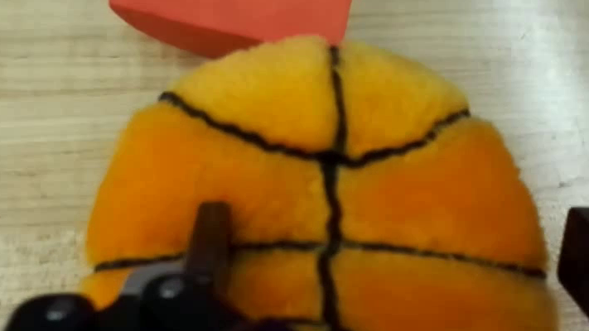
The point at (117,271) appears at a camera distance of 6.0 inches.
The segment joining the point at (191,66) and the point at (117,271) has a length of 4.4 inches.
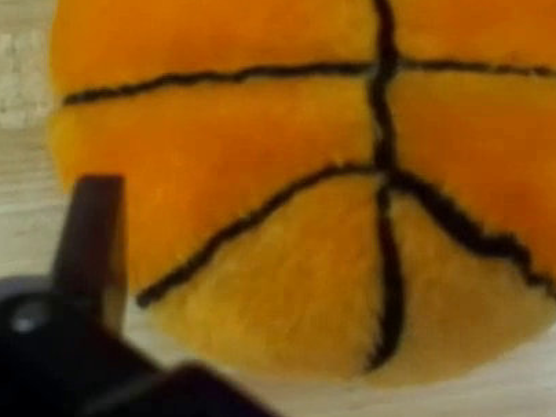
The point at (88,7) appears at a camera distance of 8.0 inches.
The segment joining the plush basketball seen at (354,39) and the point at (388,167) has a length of 0.9 inches.
